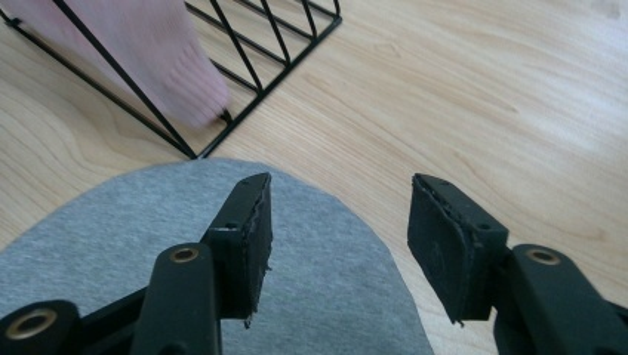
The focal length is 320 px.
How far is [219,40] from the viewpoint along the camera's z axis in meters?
0.239

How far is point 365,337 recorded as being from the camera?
155mm

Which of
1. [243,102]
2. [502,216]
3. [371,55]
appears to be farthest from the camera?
[371,55]

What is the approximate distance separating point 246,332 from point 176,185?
0.089 meters

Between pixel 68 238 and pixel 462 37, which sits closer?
pixel 68 238

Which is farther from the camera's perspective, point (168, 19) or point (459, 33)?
point (459, 33)

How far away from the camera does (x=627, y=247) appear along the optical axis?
0.190m

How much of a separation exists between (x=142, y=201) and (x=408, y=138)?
0.547ft

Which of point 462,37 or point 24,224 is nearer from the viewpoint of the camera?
point 24,224

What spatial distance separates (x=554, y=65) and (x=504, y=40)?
0.042 meters

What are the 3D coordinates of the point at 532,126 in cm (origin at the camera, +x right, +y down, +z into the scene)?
(15.2, -3.5, 22.2)

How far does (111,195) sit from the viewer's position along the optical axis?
0.181 meters

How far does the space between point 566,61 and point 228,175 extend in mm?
269

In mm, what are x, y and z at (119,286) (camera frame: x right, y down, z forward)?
(-99, 56, 163)

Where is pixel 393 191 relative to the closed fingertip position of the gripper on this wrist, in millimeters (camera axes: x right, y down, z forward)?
(40, 2, 84)

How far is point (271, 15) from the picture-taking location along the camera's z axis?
0.234 m

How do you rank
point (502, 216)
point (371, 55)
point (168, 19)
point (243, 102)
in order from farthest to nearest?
point (371, 55) > point (243, 102) > point (502, 216) > point (168, 19)

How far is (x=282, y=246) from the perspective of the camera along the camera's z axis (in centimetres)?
17.4

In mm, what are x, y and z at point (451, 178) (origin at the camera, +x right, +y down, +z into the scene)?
(87, 1, 203)

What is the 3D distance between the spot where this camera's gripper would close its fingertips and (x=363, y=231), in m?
0.071

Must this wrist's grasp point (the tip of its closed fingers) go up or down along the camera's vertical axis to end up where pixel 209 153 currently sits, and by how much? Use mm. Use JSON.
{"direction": "up", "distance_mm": 22}

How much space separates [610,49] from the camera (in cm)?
25.7

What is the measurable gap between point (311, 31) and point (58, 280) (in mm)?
225

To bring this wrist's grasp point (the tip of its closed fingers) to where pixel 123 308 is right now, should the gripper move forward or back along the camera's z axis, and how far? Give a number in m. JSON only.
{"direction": "back", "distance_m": 0.048}

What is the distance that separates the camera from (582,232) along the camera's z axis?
0.630ft

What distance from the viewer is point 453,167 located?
0.674 ft

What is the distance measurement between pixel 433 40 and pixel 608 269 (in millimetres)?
189
